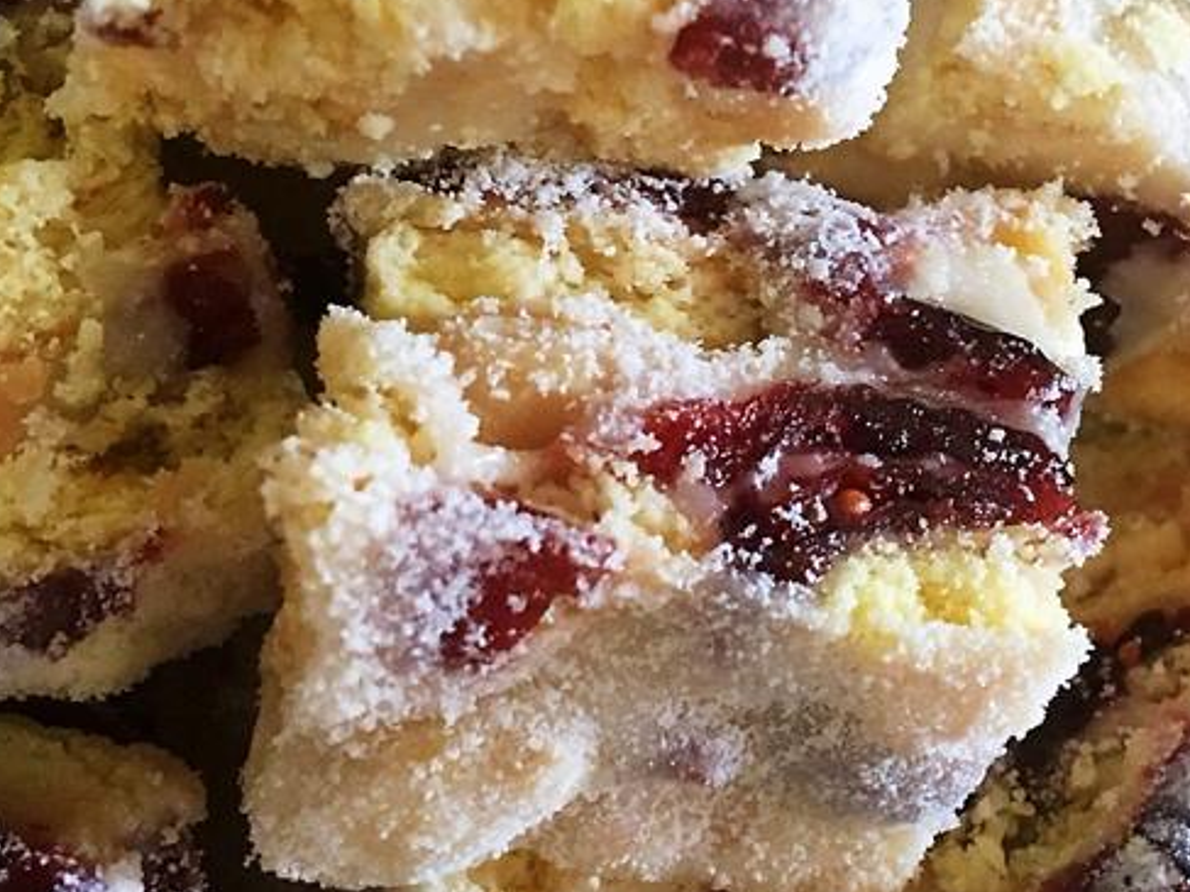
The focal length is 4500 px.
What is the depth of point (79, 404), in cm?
18.6
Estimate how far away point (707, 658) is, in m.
0.18
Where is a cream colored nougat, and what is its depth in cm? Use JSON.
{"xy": [673, 533], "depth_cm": 18.1}
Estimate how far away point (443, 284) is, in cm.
18.5
